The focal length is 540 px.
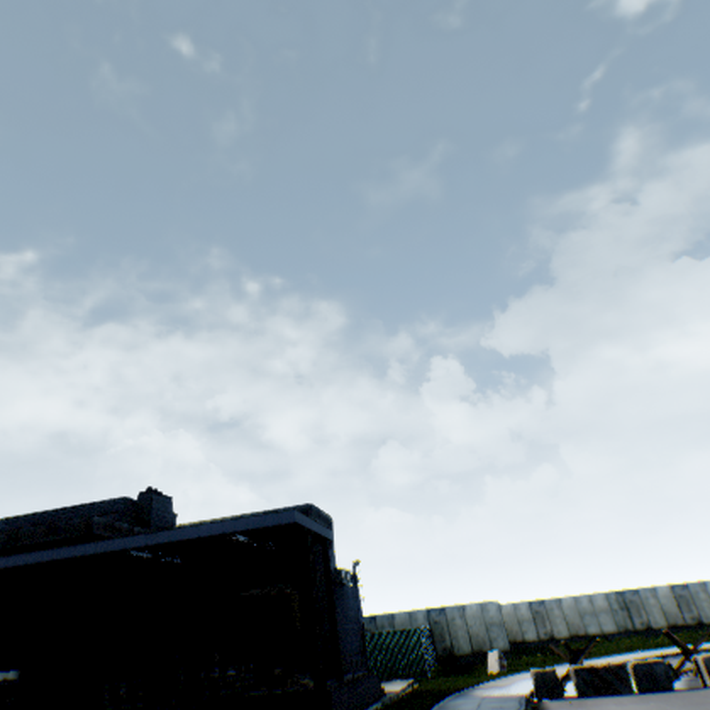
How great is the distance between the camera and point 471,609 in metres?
40.5

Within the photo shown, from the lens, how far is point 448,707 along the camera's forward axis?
20.1 metres

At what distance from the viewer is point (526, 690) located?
2261 cm

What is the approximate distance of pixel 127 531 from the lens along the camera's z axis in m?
23.5

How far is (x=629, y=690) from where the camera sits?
21127 mm

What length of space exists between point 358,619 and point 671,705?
569 inches

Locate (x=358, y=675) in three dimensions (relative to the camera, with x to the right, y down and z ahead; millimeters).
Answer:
(-179, 11753, 22247)

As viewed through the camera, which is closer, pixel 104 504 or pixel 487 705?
pixel 487 705

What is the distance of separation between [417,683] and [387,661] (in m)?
2.80

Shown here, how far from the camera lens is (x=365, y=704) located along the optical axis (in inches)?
871

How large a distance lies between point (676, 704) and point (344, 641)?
40.3ft

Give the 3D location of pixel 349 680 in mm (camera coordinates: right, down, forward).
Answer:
(-458, 11037, 20546)

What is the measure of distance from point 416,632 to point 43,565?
2200 centimetres

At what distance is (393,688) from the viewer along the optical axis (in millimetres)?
28334

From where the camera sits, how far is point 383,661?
34454 millimetres

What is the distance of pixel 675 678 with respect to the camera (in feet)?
76.3

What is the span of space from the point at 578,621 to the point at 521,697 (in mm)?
33219

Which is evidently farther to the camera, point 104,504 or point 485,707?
point 104,504

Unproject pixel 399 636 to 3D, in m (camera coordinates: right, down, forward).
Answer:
(2.11, 16.11, 34.81)

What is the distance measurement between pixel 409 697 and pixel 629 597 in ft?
109
